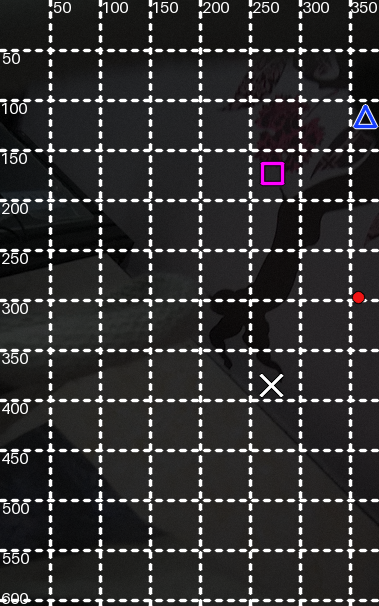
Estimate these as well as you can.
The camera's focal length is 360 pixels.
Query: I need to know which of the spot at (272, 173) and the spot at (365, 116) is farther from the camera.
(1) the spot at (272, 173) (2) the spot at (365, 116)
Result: 1
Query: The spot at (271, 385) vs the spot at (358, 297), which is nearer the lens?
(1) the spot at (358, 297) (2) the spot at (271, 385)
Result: 1
